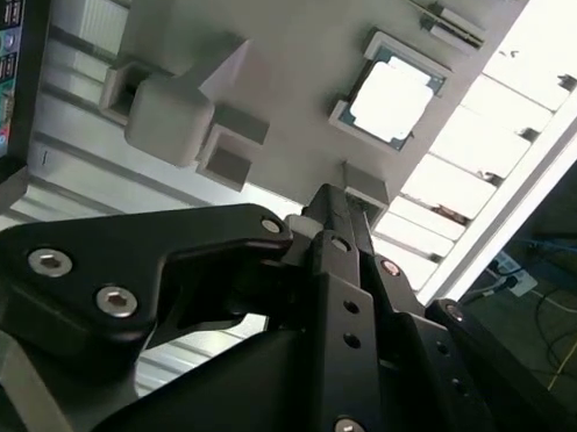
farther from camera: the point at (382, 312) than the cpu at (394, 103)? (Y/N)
N
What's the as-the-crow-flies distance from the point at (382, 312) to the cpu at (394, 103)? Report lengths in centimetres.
The actual distance between the point at (382, 312) and the cpu at (394, 103) is close to 21.7 cm.
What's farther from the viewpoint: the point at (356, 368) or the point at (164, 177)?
Ranking the point at (356, 368) and the point at (164, 177) by depth, the farther comes out as the point at (164, 177).
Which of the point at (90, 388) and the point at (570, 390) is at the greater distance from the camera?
Between the point at (90, 388) and the point at (570, 390), the greater distance from the camera belongs to the point at (570, 390).
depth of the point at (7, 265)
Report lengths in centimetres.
The distance between the lens and the point at (7, 265) is 6.8 cm.
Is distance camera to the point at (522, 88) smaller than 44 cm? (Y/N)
Y
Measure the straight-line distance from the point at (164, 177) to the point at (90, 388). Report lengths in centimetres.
The distance separating the point at (164, 177) and the point at (90, 388) is roughly 30.5 cm.
